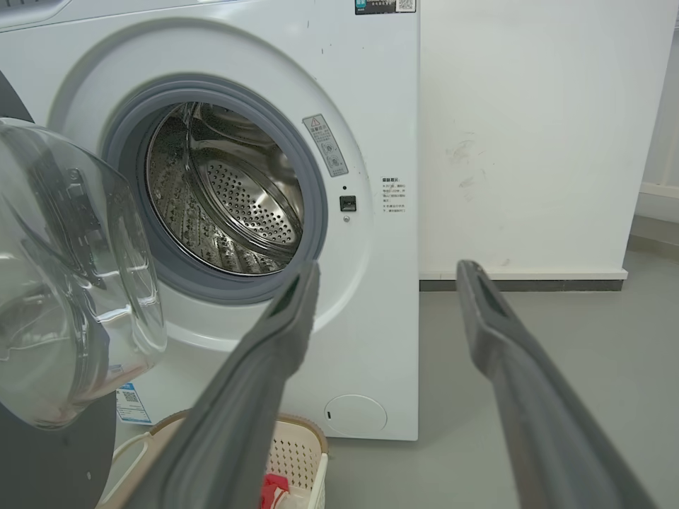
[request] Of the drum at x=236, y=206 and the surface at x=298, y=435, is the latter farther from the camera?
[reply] nope
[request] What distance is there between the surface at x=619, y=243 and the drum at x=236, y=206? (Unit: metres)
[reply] 1.126 metres
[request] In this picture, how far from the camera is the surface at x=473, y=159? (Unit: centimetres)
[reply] 96.5 centimetres
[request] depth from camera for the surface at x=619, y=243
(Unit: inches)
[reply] 38.3 inches
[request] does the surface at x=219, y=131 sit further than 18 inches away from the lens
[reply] yep
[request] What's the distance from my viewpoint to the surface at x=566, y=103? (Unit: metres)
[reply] 0.863 metres
